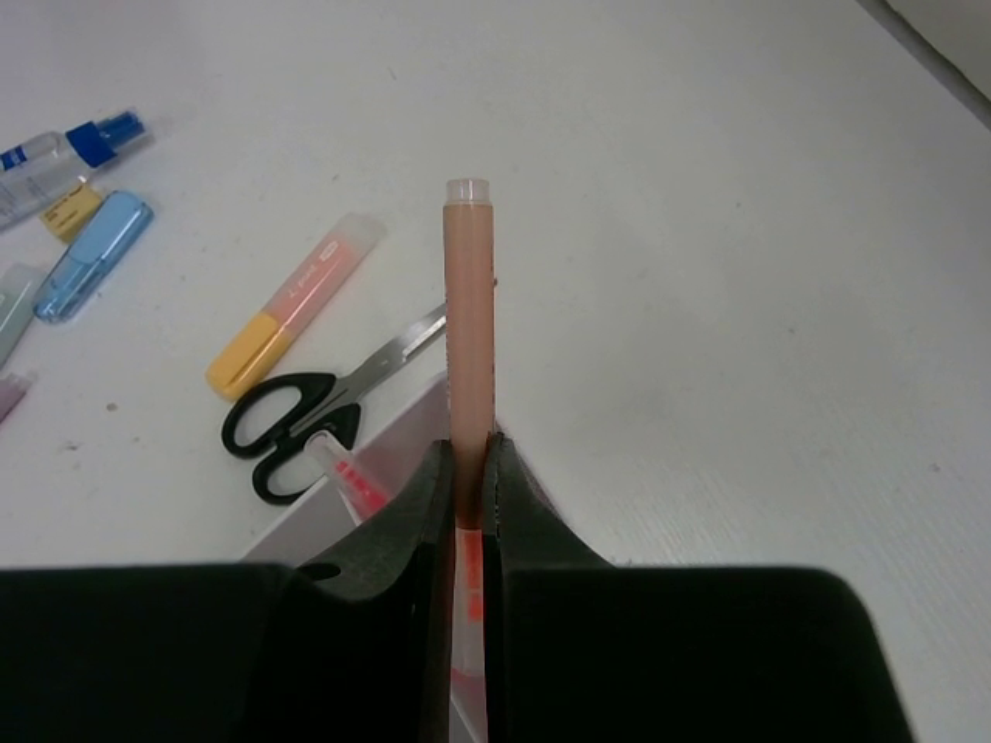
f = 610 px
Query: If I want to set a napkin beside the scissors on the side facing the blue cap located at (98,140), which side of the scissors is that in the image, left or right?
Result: left
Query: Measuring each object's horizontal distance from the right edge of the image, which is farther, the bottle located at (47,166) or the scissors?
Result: the bottle
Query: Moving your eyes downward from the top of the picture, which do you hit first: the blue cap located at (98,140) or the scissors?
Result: the blue cap
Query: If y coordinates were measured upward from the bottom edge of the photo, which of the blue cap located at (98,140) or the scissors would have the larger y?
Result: the blue cap
